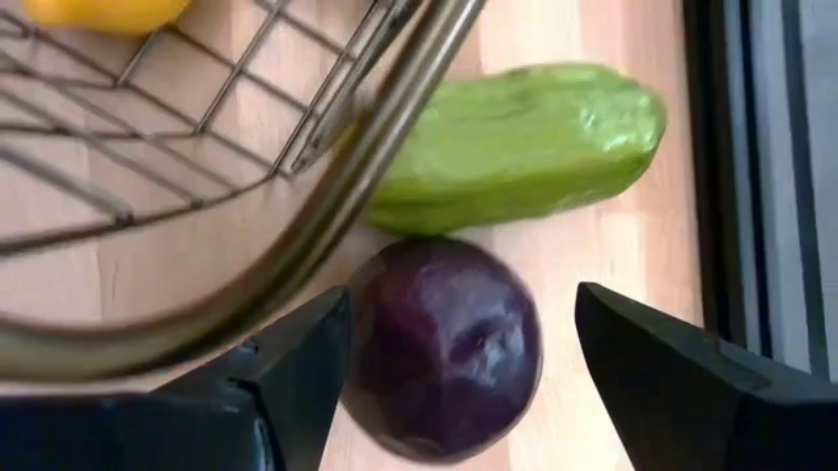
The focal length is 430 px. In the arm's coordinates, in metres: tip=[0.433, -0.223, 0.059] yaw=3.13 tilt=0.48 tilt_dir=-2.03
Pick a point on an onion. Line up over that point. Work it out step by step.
Onion: at (445, 343)
Where the gripper would land: (452, 305)
Gap right in the image: about -0.003 m
Gap up in the image: about -0.010 m
Image right, in the arm's axes = (cos(yaw), sin(yaw)) = (cos(3.13), sin(3.13)) = (-1.000, 0.012)
Image up, in the arm's axes = (-sin(yaw), cos(yaw)) = (-0.012, -1.000)
Move = gap right * image right + gap up * image up = -0.003 * (-1.000, 0.012) + (-0.010) * (-0.012, -1.000) = (0.003, 0.010) m
Goal = tip + move = (0.433, -0.223) + (0.003, 0.010) = (0.436, -0.213) m
Length of the move = sqrt(0.003^2 + 0.010^2) = 0.010 m
Lined up before moving (within 0.02 m)? 0.010 < 0.02, so yes
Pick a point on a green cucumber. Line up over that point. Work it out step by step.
Green cucumber: at (524, 141)
Where the gripper would land: (452, 305)
Gap right in the image: about 0.022 m
Gap up in the image: about 0.048 m
Image right, in the arm's axes = (cos(yaw), sin(yaw)) = (cos(3.13), sin(3.13)) = (-1.000, 0.012)
Image up, in the arm's axes = (-sin(yaw), cos(yaw)) = (-0.012, -1.000)
Move = gap right * image right + gap up * image up = 0.022 * (-1.000, 0.012) + 0.048 * (-0.012, -1.000) = (-0.023, -0.048) m
Goal = tip + move = (0.433, -0.223) + (-0.023, -0.048) = (0.410, -0.271) m
Length of the move = sqrt((-0.023)^2 + (-0.048)^2) = 0.053 m
Lined up before moving (within 0.02 m)? 0.053 >= 0.02, so no
